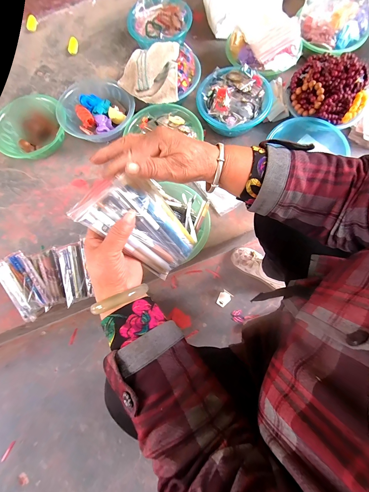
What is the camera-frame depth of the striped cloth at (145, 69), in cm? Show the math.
Opposite edges: (156, 42), (156, 103)
Real size parallel to the image plane ≈ 19.1 cm
Apparent size = 103 − 42 = 61 px
Focal length ≈ 210 px
Distance = focal length × real size / apparent size = 210 × 19.1 / 61 = 65.8 cm
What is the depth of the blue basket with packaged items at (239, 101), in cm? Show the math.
Opposite edges: (195, 101), (273, 101)
Real size parallel to the image plane ≈ 24.3 cm
Apparent size = 273 − 195 = 78 px
Distance = focal length × real size / apparent size = 210 × 24.3 / 78 = 65.4 cm
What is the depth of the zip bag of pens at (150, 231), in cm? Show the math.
Opposite edges: (90, 188), (191, 253)
Real size parallel to the image plane ≈ 16.4 cm
Apparent size = √((191 − 90)² + (253 − 188)²) = 120 px
Distance = focal length × real size / apparent size = 210 × 16.4 / 120 = 28.7 cm
